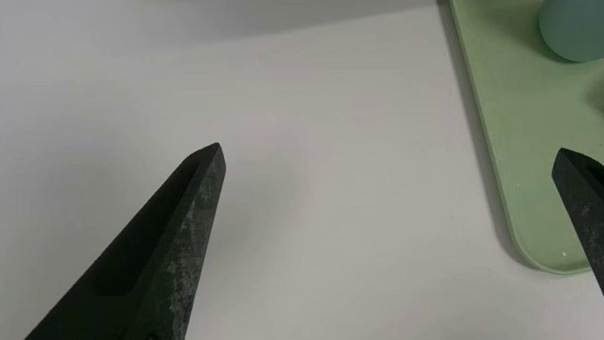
Which one is farther, camera-wise: pixel column 98, row 338 or pixel column 574, row 46?
Answer:
pixel column 574, row 46
In the actual world, pixel column 310, row 0 is how far from pixel column 574, row 46 (cm)?
Answer:
20.7
Work out how far pixel column 569, row 290 is from the camera's viewpoint. In cm, please.
Answer:
28.7
Where along the depth axis is pixel column 310, row 0, counting from the camera (cm)?
Answer:
36.2
How far away from the viewer does pixel column 374, row 141 sit (cm)?
Answer:
32.7
